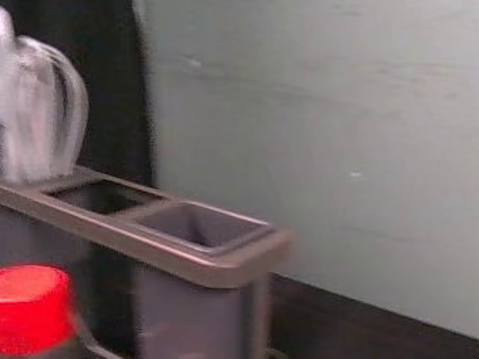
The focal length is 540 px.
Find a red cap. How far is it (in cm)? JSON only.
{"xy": [21, 303], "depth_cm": 18.3}
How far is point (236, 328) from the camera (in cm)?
27.6
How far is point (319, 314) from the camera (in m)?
0.54
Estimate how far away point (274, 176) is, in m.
0.94
